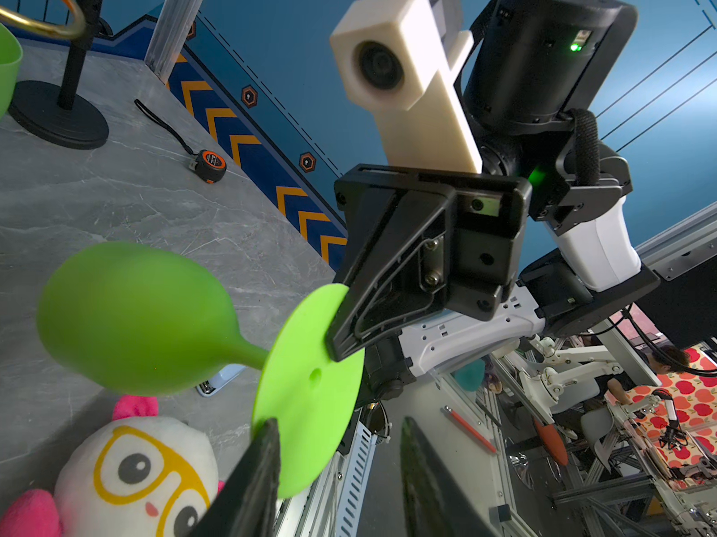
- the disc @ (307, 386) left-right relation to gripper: Left.
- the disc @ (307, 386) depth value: 11.9 cm.
